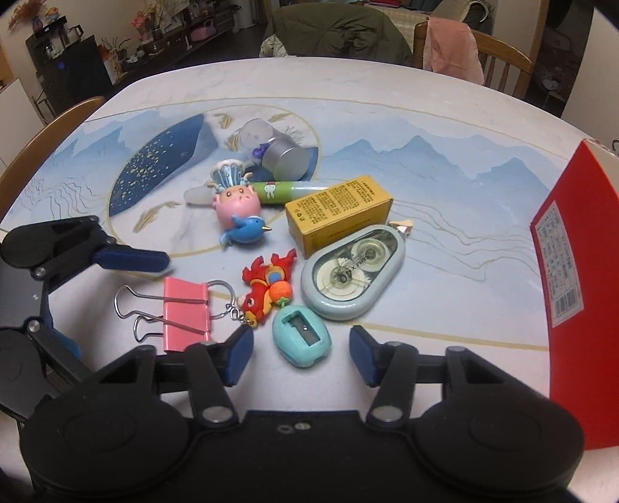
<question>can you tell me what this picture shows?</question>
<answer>a black robot gripper is in front of a round table with small stationery items and toys on it, with chairs and a room behind.</answer>
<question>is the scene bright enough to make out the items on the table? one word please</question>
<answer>yes</answer>
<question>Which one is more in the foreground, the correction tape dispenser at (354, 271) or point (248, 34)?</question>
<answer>the correction tape dispenser at (354, 271)</answer>
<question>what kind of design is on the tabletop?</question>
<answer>it has blue mountains and thin gold wavy lines on a pale background.</answer>
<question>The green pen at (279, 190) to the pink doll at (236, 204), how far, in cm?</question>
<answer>That's roughly 4.1 cm.</answer>
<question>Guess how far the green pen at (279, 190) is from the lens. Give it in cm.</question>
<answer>The depth is 22.7 cm.</answer>
